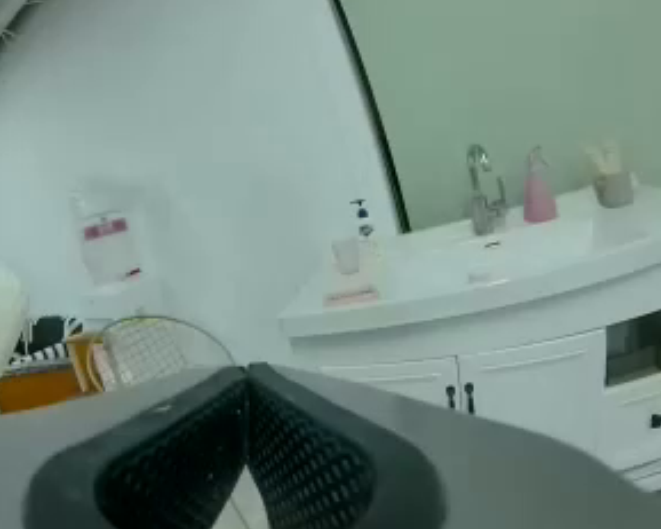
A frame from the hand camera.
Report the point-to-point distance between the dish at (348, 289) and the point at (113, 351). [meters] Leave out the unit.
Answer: 1.09
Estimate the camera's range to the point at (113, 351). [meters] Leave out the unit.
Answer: 1.30
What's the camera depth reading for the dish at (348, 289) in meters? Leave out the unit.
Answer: 0.88
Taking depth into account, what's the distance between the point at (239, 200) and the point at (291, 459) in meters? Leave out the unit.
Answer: 1.30
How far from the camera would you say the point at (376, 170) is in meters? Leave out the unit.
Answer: 1.14
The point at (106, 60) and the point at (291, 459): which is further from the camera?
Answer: point at (106, 60)
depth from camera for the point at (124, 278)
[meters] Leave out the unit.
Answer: 1.42
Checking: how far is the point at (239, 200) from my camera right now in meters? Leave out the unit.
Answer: 1.31
